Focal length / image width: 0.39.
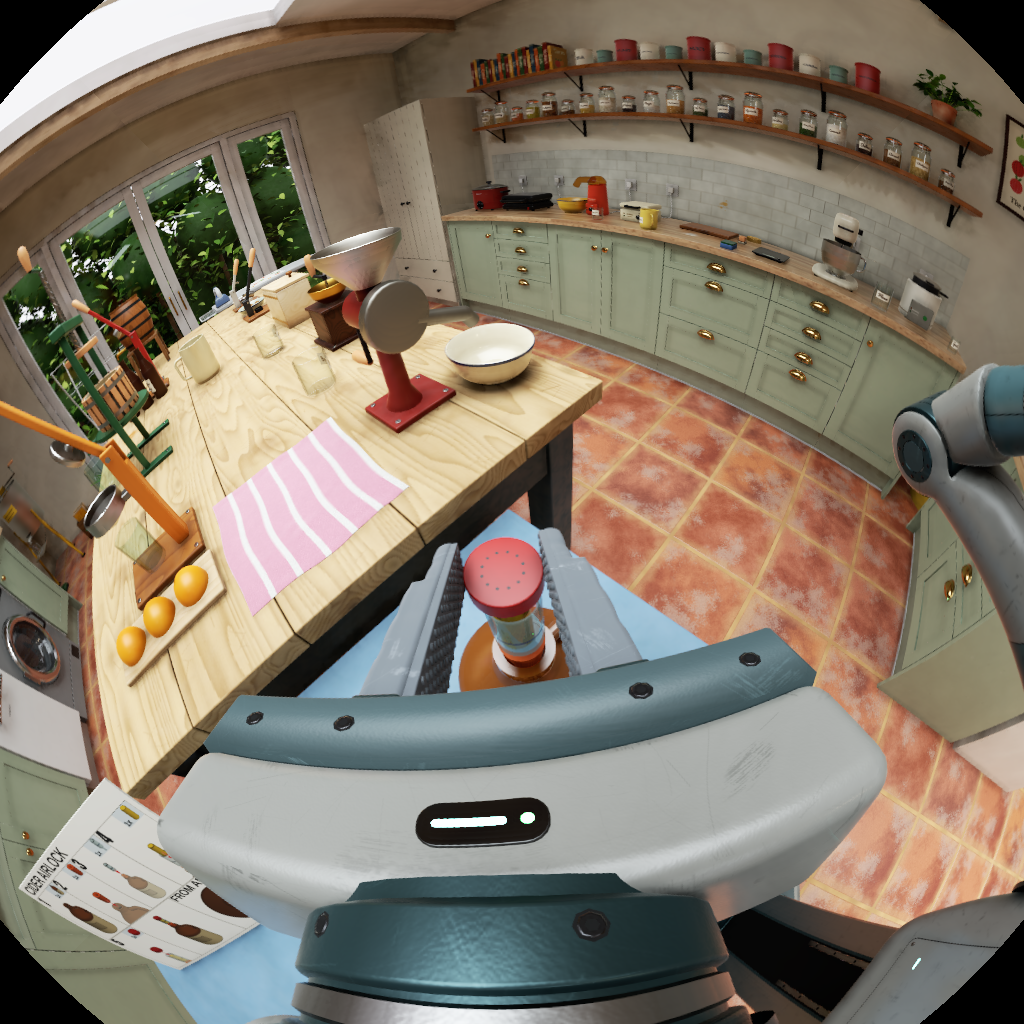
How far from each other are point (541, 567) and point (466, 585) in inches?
1.54

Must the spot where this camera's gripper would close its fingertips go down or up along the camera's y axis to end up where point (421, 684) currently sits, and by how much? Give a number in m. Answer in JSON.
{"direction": "down", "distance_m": 0.023}

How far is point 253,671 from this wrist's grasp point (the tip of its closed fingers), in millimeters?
427

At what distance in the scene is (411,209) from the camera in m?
2.63

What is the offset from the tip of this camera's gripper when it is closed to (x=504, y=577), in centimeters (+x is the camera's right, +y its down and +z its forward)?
(0.2, 0.9, -1.0)

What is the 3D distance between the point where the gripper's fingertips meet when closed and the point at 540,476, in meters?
0.61

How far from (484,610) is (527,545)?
41 mm

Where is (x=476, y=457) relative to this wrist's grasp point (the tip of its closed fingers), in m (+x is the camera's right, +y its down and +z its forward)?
(-0.049, -0.107, 0.392)

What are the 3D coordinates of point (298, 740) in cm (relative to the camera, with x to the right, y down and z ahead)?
(-4.2, 4.5, 6.1)

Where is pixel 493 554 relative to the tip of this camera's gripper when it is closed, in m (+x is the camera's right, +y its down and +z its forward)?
(-0.004, -0.002, 0.000)

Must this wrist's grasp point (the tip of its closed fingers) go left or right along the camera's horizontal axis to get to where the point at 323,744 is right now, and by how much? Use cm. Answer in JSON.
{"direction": "left", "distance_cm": 3.0}

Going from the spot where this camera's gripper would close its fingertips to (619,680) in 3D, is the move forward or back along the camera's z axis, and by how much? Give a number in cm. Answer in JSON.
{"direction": "back", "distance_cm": 13.7}

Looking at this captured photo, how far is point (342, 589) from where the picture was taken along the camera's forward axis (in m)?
0.47

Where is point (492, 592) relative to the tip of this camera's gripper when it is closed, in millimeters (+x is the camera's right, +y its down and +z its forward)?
(-4, 16, -14)

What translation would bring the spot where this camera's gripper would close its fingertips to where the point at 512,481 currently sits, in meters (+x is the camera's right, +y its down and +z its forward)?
(0.007, -0.081, 0.530)

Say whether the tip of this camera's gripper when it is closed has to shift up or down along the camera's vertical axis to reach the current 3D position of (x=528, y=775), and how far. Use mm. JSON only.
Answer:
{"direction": "down", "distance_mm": 16}

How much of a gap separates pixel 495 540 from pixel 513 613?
4.1cm

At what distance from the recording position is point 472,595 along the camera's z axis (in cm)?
19.3

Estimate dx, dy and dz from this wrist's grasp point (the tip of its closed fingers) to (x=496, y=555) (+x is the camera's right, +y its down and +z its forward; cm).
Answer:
(-0.3, -0.1, -0.1)

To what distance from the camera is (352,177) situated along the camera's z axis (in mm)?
2527
